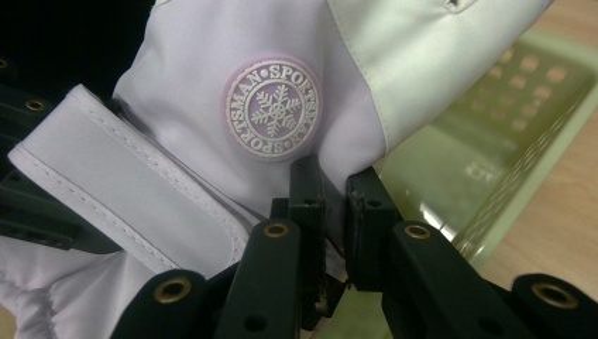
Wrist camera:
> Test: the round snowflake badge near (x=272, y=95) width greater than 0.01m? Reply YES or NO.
YES
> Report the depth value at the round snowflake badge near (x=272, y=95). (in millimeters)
80
